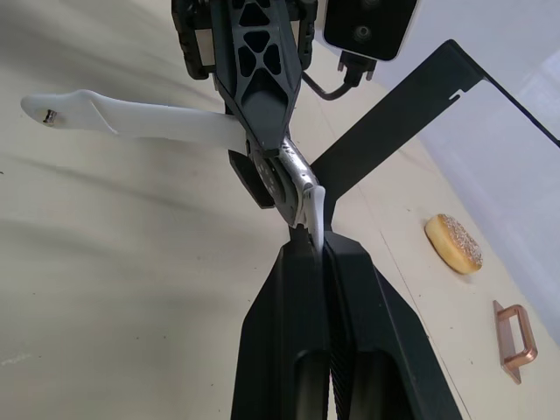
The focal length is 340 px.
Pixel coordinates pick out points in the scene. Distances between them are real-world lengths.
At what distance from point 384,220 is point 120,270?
1.053 feet

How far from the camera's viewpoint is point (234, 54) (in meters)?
0.109

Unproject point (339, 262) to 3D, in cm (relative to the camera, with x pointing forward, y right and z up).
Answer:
(7.3, 1.3, -1.1)

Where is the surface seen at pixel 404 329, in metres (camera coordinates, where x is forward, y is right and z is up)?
(0.064, 0.024, -0.023)

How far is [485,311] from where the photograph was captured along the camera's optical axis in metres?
0.441

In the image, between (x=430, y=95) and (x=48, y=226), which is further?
(x=430, y=95)

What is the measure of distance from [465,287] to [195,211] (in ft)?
1.288

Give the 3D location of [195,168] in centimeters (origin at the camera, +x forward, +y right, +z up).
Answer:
(25.0, -6.0, 2.9)

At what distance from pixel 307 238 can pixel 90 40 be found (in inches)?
10.80

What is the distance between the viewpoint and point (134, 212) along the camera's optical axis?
195 millimetres

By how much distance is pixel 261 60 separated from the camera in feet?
0.351

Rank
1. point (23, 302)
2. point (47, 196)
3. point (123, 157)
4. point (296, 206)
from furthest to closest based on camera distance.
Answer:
point (123, 157) → point (47, 196) → point (23, 302) → point (296, 206)

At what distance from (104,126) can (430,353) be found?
0.111m

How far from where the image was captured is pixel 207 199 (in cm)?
23.8

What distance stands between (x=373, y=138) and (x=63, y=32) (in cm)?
24.7

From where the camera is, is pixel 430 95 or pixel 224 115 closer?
pixel 224 115

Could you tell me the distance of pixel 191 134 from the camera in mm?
114

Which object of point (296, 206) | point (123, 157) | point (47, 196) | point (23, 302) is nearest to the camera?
point (296, 206)

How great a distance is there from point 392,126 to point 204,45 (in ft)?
0.563

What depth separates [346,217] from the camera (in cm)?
35.8

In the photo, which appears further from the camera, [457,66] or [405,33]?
[457,66]

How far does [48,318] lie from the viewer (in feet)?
0.454

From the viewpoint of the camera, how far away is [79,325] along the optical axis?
0.472 ft
